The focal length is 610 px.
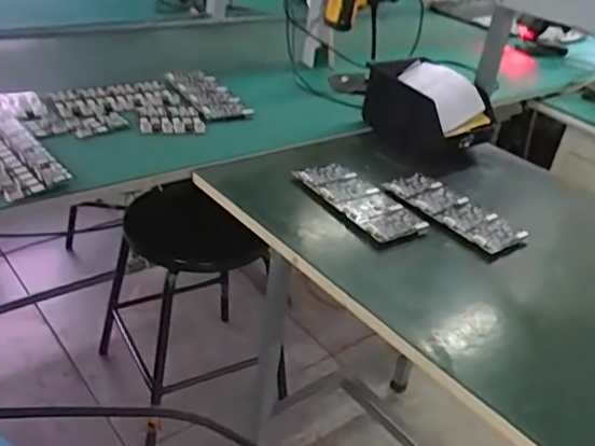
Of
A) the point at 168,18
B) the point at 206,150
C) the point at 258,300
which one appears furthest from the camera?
the point at 258,300

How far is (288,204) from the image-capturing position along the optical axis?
0.979 metres

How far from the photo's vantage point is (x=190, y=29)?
1523 mm

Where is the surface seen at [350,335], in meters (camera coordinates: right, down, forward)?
(0.149, 0.315, 1.712)

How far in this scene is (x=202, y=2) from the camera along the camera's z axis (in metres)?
1.814

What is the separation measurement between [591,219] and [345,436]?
74.7 centimetres

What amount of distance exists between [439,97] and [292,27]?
355mm

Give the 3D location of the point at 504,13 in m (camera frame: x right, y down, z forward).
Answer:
(0.368, -0.371, 1.083)

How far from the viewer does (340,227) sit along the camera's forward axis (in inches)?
34.93

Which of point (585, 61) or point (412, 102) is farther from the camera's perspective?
point (585, 61)

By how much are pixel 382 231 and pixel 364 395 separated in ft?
2.073

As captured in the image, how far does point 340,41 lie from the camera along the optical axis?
129.5cm

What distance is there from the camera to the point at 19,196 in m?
0.847

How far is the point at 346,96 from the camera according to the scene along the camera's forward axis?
1.310m

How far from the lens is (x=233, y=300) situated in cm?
166.2

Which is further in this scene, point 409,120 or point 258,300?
point 258,300

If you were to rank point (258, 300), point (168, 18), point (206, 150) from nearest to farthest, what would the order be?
point (206, 150) < point (168, 18) < point (258, 300)

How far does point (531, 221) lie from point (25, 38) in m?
1.128

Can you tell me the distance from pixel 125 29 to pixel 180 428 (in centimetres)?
95.1

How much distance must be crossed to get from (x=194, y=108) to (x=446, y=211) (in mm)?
506

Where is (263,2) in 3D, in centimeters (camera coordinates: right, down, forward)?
(-9.7, -63.3, 176.0)

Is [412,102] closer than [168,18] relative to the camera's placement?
Yes

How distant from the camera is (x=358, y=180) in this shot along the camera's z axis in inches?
38.44
